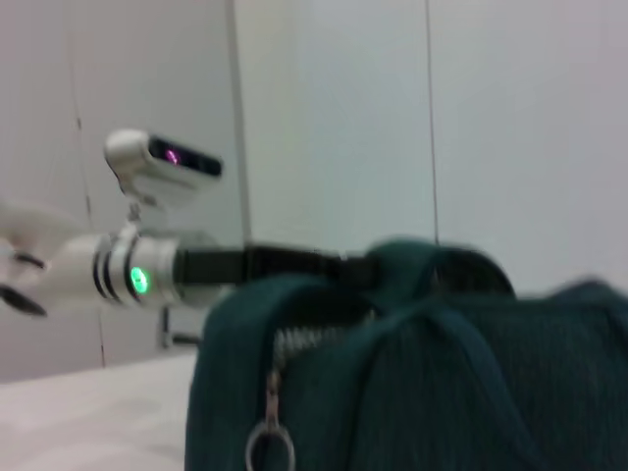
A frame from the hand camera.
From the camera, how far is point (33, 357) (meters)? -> 1.349m
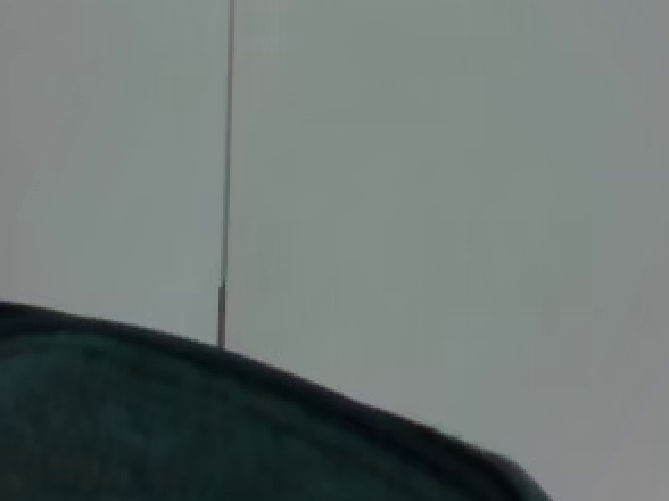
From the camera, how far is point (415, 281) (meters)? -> 0.566m
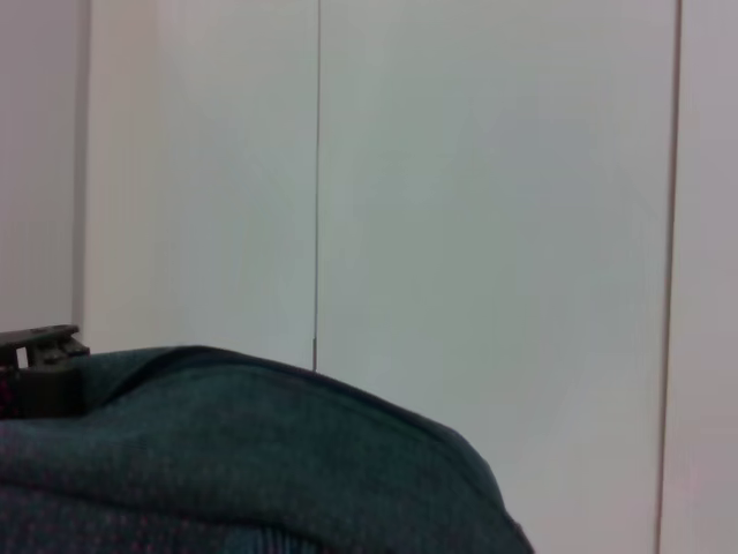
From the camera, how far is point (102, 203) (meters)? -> 1.096m
